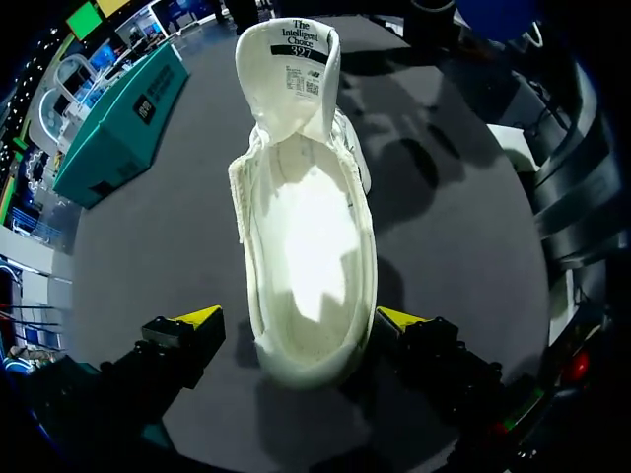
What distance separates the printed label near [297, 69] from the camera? 9.7 cm.
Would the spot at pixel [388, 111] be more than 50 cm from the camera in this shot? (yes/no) No.
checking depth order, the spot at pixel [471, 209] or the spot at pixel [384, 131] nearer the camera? The spot at pixel [471, 209].
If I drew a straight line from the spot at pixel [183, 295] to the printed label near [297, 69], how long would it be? 25.1 cm.
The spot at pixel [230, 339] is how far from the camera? 19.1 cm.
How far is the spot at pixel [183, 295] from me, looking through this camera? 21.2 cm.
